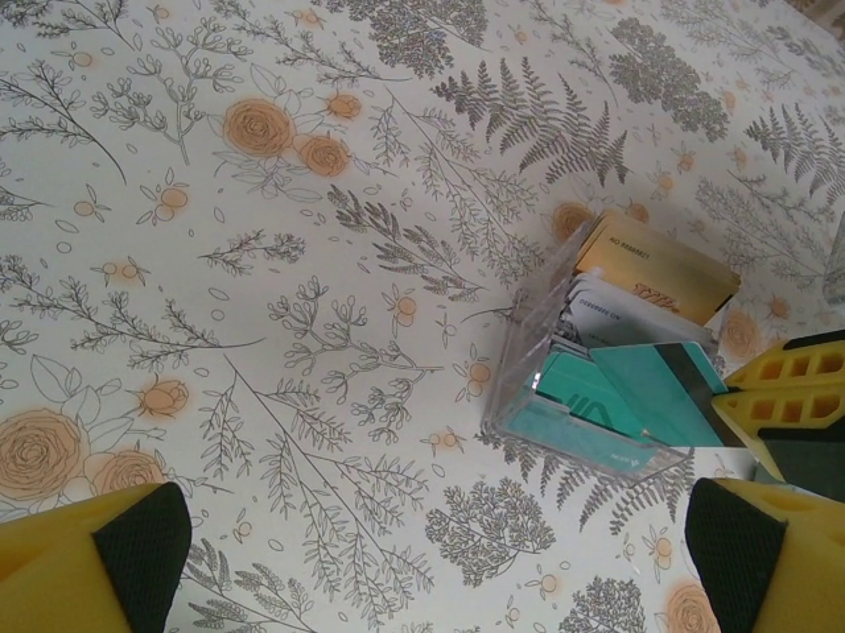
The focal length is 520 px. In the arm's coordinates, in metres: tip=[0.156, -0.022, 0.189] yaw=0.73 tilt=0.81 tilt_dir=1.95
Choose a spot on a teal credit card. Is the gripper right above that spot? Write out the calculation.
Teal credit card: pixel (667, 381)
Spot straight below the gripper: (313, 486)
Error right in the image ≈ 0.153 m
Error up in the image ≈ 0.046 m
Image right, in the arm's axes = (cos(yaw), sin(yaw)) = (cos(0.73), sin(0.73)) = (0.745, 0.667)
Image up, in the arm's axes = (-sin(yaw), cos(yaw)) = (-0.667, 0.745)
Move = error right × image right + error up × image up = 0.153 × (0.745, 0.667) + 0.046 × (-0.667, 0.745) = (0.083, 0.136) m
New position = tip + move = (0.156, -0.022) + (0.083, 0.136) = (0.239, 0.114) m
Length of the move = √(0.083² + 0.136²) = 0.159 m
Lined up (within 0.02 m)? 0.159 ≥ 0.02, so no
